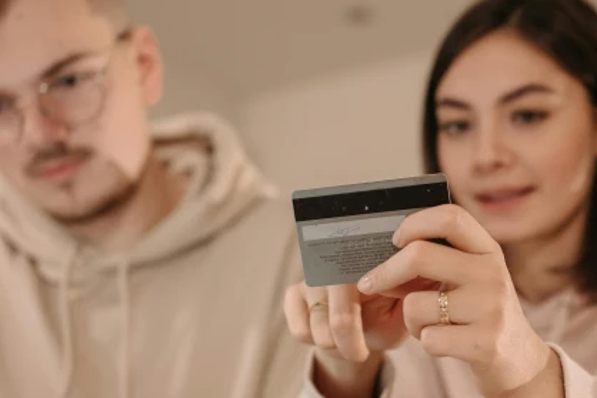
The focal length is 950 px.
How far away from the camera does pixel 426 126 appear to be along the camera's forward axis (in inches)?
44.4

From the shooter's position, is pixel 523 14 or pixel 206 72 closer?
pixel 523 14

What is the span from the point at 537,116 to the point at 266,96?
3.38m

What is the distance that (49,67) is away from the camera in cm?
113

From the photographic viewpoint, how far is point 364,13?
11.9ft

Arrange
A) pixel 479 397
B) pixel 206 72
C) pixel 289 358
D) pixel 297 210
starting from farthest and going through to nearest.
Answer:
pixel 206 72
pixel 289 358
pixel 479 397
pixel 297 210

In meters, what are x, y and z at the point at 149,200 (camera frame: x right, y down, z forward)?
(-0.19, 0.00, 1.26)

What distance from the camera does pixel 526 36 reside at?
1043 millimetres

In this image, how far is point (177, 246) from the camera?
123cm

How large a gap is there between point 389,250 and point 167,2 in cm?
310

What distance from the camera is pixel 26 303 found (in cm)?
125

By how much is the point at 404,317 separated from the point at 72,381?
68cm

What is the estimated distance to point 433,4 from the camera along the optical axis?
355 cm

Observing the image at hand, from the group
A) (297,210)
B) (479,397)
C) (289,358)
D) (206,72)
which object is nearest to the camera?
(297,210)

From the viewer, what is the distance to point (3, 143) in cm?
116

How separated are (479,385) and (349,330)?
102 millimetres

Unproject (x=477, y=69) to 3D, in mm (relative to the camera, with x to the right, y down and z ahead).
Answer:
(196, -142, 1034)

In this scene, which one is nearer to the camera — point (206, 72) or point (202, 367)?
point (202, 367)

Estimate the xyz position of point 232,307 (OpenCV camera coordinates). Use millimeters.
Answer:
(-83, 136, 1196)

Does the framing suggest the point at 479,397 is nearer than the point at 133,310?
Yes

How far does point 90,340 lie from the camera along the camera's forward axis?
4.00 ft

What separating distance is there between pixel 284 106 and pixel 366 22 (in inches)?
29.2

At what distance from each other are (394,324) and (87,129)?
57cm
